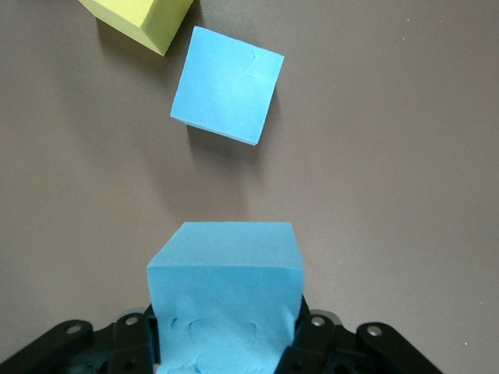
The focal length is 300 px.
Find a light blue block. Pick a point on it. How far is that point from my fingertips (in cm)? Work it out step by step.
Where the fingertips would meet: pixel (233, 304), depth ≈ 16.4 cm
Light blue block: pixel (229, 74), depth ≈ 19.5 cm
Forward = object depth − fingertip depth = 19.5 − 16.4 = 3.1 cm
Right of the fingertips ≈ -0.4 cm
Down from the fingertips ≈ -13.7 cm
Straight-line distance = √(forward² + right² + down²) = √(3.1² + (-0.4)² + (-13.7)²) = 14.1 cm
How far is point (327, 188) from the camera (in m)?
0.266
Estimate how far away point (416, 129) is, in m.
0.262
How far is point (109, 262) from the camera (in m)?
0.268
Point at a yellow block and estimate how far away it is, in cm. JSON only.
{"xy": [151, 22], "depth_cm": 19.8}
